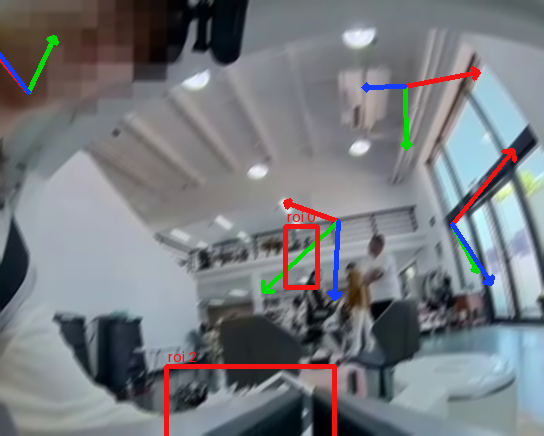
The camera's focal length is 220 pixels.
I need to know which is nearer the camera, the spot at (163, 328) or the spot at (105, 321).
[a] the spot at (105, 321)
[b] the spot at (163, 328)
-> [a]
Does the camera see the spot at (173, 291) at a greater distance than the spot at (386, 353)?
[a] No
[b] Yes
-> [b]
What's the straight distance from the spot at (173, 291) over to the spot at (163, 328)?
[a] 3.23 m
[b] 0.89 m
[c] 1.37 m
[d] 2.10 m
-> [b]
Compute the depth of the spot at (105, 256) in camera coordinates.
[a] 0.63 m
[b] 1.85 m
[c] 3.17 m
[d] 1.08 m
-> [c]
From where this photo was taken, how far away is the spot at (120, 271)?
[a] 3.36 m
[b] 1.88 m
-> [a]
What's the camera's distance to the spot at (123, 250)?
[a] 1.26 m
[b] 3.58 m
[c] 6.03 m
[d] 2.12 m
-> [b]
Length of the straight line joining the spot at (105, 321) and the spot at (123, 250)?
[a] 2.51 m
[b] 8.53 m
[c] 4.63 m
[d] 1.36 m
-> [d]
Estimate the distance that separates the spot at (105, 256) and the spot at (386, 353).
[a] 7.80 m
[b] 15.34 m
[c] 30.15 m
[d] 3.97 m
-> [d]
